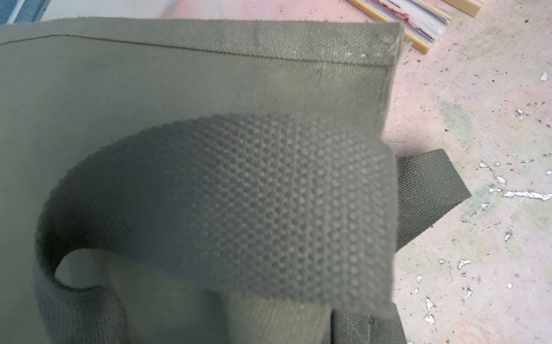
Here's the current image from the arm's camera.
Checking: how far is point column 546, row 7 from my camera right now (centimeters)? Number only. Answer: 27.1
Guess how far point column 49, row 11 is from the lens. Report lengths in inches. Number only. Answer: 16.3
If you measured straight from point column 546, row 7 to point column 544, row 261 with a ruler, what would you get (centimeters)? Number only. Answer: 18.7
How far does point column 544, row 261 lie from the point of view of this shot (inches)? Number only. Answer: 10.1
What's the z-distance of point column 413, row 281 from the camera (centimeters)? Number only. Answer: 27.5
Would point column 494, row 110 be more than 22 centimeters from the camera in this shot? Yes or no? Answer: yes
